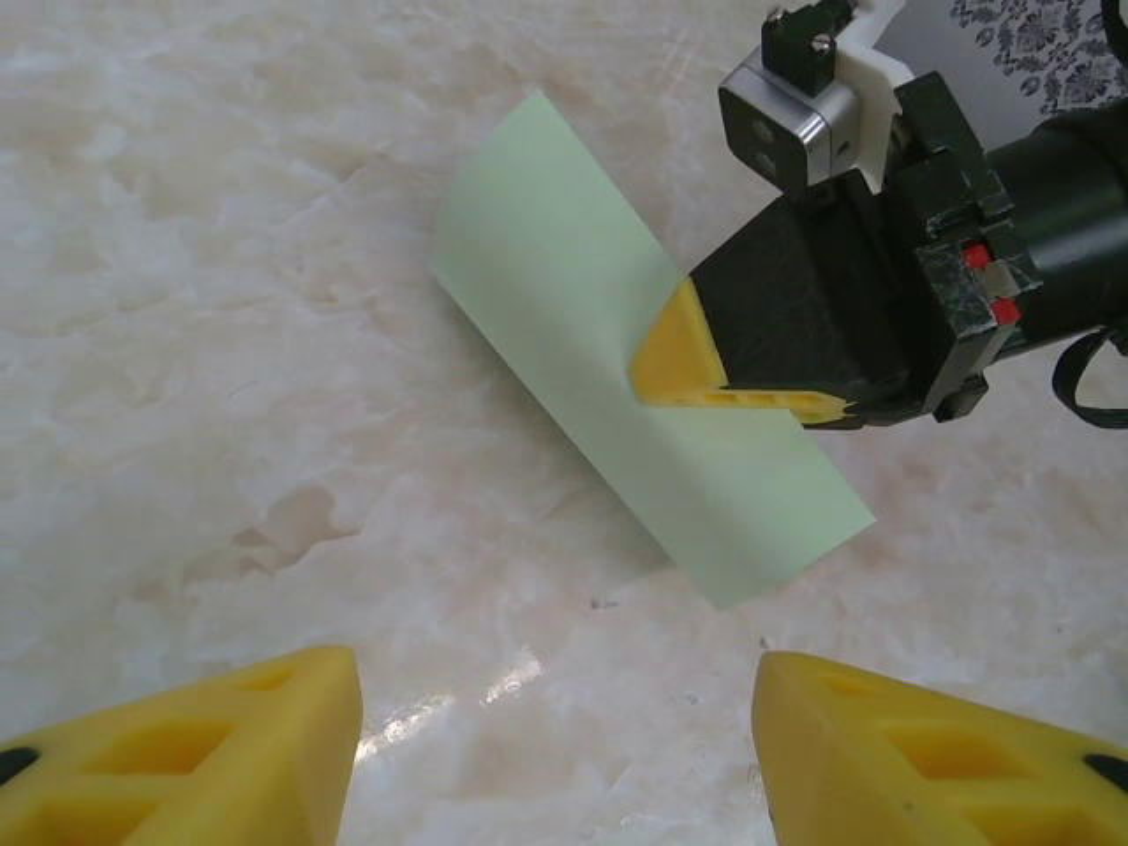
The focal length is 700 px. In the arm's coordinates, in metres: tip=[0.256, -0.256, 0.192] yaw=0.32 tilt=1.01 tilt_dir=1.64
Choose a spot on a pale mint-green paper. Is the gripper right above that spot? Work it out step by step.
Pale mint-green paper: pixel (547, 256)
Going straight down, the gripper lands at: (365, 760)
Error right in the picture ≈ 0.023 m
Error up in the picture ≈ 0.143 m
Picture right, in the arm's axes = (cos(yaw), sin(yaw)) = (cos(0.32), sin(0.32)) = (0.949, 0.315)
Picture up, in the arm's axes = (-sin(yaw), cos(yaw)) = (-0.315, 0.949)
Move = error right × picture right + error up × picture up = 0.023 × (0.949, 0.315) + 0.143 × (-0.315, 0.949) = (-0.023, 0.143) m
New position = tip + move = (0.256, -0.256) + (-0.023, 0.143) = (0.233, -0.113) m
Distance to move = √((-0.023)² + 0.143²) = 0.145 m
Lined up (within 0.02 m)? 0.145 ≥ 0.02, so no
